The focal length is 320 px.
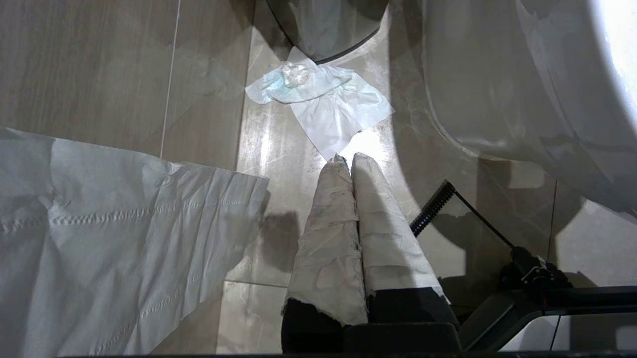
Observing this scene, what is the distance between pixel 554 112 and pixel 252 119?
486 mm

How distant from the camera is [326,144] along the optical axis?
0.61m

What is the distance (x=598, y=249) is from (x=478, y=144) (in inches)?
12.43

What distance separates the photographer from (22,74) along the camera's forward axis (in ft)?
0.61

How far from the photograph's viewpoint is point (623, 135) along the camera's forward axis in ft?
0.67

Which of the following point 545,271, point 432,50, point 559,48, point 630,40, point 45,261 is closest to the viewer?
point 45,261

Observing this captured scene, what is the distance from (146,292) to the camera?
0.15 meters

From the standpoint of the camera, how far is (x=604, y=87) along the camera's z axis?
0.20m

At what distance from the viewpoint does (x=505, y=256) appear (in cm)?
60.8

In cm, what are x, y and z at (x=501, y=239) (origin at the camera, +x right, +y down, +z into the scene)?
(35.2, 10.2, 60.8)

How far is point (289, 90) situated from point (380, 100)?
17.6 cm

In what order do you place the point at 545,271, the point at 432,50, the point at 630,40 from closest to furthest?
the point at 630,40 < the point at 545,271 < the point at 432,50

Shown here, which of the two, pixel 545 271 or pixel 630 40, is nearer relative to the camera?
pixel 630 40

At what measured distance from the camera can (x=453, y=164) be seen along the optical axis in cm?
61.7

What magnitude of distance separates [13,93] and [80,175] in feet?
0.47

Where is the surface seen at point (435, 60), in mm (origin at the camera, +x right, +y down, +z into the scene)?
(213, -226, 573)

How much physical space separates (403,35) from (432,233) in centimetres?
39.4

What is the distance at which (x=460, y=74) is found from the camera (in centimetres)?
50.4

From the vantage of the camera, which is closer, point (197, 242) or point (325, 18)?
point (197, 242)

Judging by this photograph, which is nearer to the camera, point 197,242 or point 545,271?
point 197,242

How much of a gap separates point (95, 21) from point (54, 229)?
0.710ft

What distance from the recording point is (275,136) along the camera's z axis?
24.40 inches

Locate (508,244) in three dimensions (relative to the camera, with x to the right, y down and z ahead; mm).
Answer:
(363, 110, 604)
